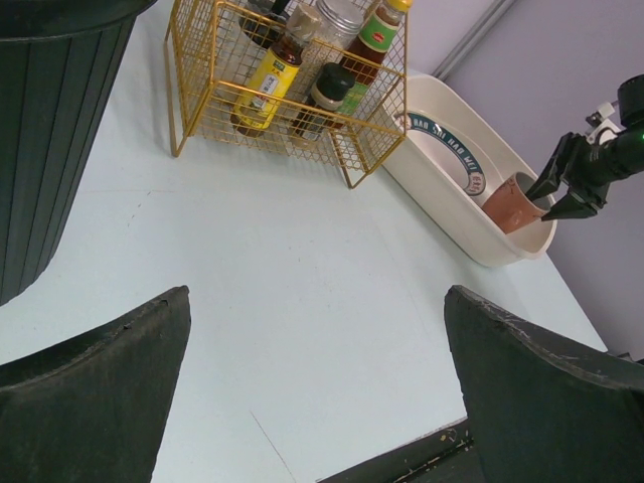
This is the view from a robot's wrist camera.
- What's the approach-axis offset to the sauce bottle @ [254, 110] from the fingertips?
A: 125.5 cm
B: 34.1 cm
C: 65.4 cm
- B
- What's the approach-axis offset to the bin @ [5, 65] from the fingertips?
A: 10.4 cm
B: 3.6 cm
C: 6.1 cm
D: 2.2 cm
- C
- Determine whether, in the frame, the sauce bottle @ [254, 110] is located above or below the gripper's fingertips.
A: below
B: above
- B
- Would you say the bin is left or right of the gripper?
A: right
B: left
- B
